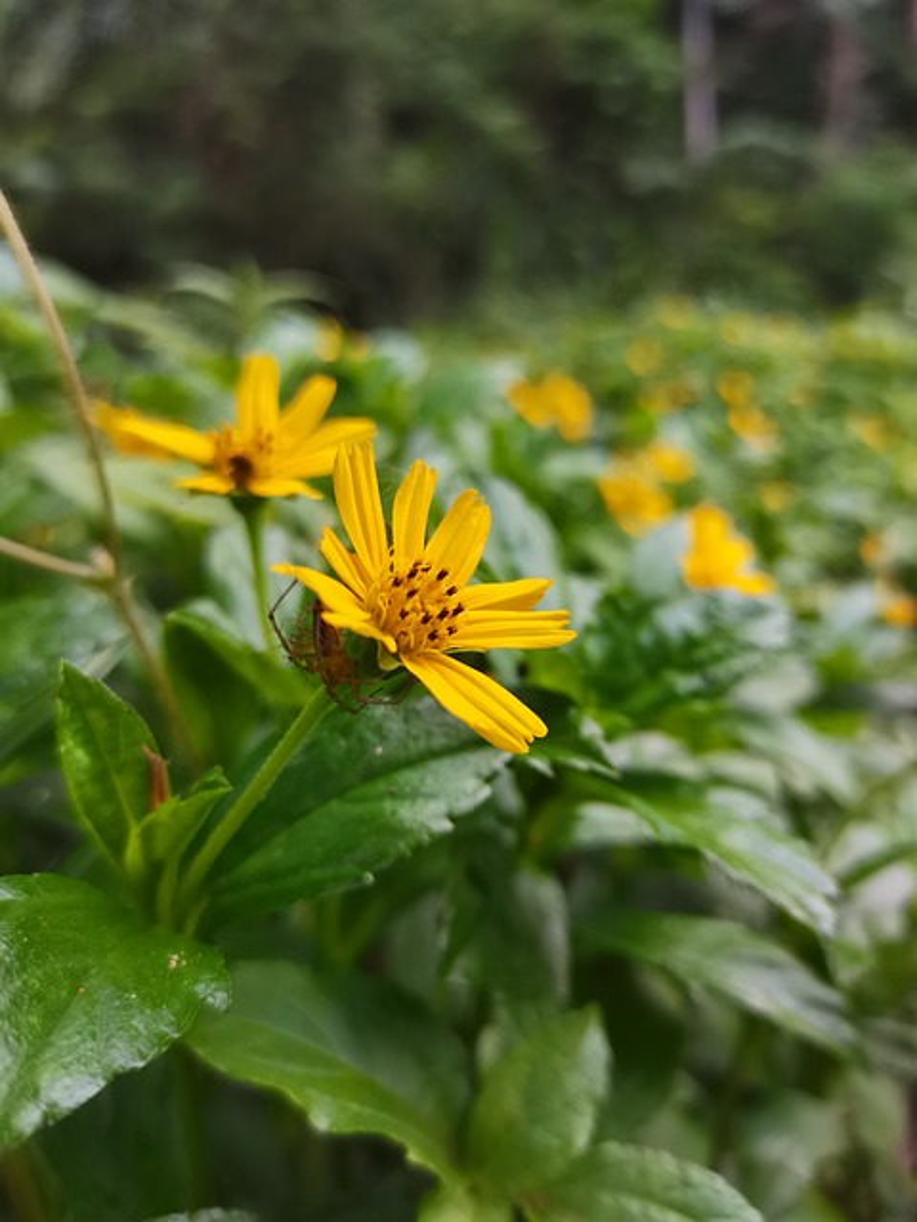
Q: Estimate depth: the spider. I need it in millimetres. Roughly is fine. Answer in a sentence.
A: The spider sits about 159 millimeters away.
Q: From where the camera stands, is the spot at pixel x=413, y=1037 or the yellow petal at x=478, y=701 closer? Answer in a sentence.
A: The closer one is the yellow petal at x=478, y=701.
Q: Does the camera see the spot at pixel x=33, y=688 at a greater distance than the spot at pixel x=388, y=587? (yes/no)
A: yes
Q: Check whether the distance from the camera to the green leaf at x=356, y=804 is below 80 millimeters. (yes/no)
A: no
Q: Let me know the depth of the green stem at x=253, y=797. I need it in millimetres. Roughly is fine. Tell me briefly.
A: Somewhere near 166 millimeters.
